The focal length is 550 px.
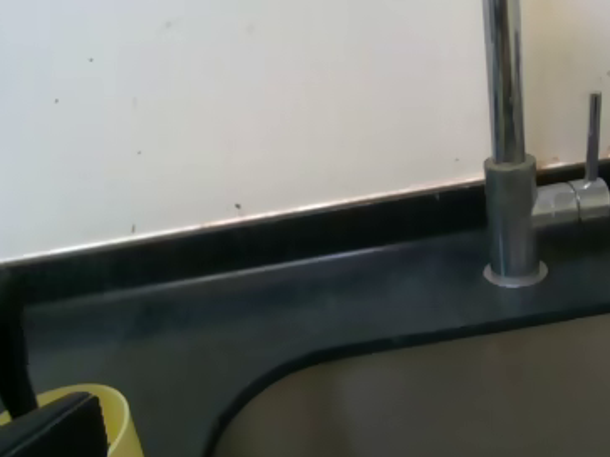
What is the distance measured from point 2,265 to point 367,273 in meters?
0.34

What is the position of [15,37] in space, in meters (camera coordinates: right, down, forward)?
(-0.226, -0.151, 0.466)

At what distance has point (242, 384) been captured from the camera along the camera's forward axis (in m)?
0.38

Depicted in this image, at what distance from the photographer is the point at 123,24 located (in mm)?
456

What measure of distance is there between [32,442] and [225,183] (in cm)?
42.5

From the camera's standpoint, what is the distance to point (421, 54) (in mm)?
450

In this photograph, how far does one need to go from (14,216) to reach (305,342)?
0.30 meters

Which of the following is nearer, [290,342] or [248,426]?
[248,426]

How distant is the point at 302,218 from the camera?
0.50 m

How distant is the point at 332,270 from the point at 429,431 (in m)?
0.16

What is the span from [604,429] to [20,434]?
1.458 ft

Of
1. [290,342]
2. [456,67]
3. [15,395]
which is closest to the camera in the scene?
[15,395]

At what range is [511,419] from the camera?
0.41 metres

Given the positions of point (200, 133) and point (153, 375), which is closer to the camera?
point (153, 375)

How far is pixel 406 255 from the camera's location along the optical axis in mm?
487

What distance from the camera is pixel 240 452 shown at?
0.36 metres

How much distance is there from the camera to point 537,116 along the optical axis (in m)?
0.47

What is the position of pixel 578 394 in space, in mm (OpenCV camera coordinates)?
(210, 127, 395)

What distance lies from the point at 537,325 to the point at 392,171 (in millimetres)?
186

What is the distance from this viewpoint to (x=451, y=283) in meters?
0.43

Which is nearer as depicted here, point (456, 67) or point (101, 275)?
point (456, 67)

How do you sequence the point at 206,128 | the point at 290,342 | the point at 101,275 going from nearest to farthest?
the point at 290,342
the point at 206,128
the point at 101,275

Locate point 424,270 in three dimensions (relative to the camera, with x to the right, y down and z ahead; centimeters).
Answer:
(10.3, 3.6, 45.9)
